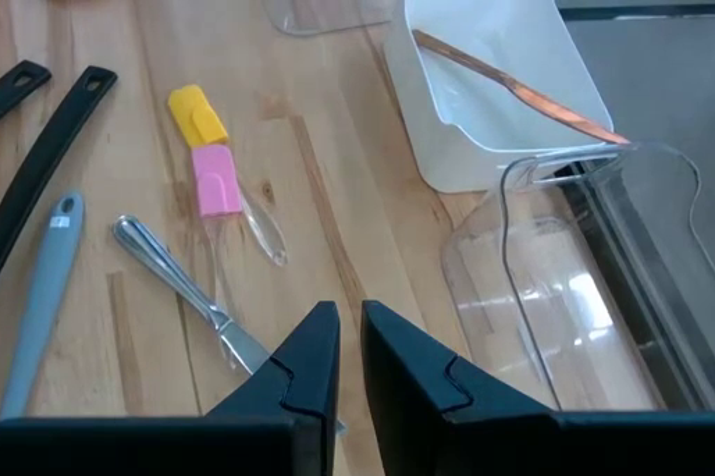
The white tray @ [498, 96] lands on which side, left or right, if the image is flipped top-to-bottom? right
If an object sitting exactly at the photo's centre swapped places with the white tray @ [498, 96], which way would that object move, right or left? right
